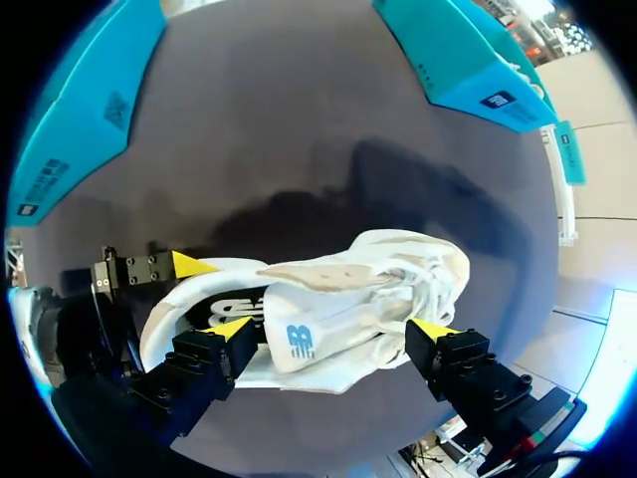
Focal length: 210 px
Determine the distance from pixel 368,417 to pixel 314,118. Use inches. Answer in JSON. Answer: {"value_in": 16.1}
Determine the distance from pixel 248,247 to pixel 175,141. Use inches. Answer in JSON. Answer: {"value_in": 5.7}
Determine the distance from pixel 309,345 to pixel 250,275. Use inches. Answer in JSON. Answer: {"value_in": 2.0}
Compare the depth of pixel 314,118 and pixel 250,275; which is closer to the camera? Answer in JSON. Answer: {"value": "pixel 250,275"}
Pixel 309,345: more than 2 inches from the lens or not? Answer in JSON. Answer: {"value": true}
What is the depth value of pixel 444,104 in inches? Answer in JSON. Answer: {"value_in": 9.0}
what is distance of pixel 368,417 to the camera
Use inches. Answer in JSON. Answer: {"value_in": 9.3}
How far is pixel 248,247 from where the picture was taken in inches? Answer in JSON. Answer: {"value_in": 7.3}
